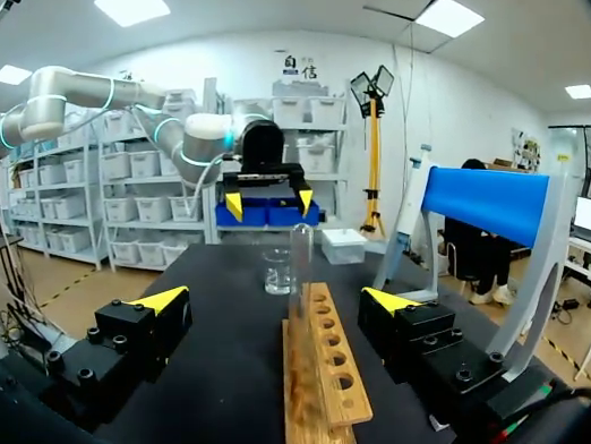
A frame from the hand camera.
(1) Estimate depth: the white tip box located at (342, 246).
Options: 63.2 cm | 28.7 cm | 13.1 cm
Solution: 63.2 cm
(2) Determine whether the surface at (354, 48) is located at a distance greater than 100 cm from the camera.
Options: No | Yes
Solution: Yes
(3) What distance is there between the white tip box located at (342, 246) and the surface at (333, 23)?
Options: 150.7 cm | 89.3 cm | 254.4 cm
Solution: 254.4 cm
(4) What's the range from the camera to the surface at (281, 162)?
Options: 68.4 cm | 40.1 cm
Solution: 40.1 cm
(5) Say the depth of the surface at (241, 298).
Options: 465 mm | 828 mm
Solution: 465 mm
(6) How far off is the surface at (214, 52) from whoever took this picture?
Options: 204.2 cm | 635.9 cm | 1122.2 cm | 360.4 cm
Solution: 204.2 cm
